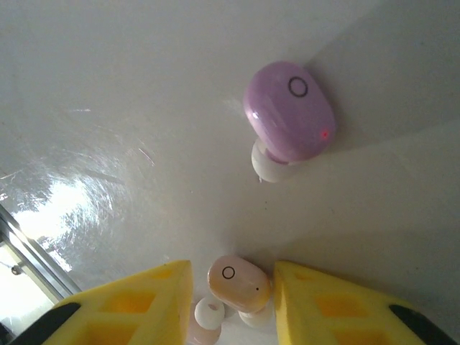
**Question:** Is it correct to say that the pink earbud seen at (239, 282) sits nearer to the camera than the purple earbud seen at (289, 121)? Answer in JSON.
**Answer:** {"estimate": "no"}

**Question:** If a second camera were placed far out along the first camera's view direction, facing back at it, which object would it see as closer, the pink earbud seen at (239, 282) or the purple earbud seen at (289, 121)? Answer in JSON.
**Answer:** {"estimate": "the pink earbud"}

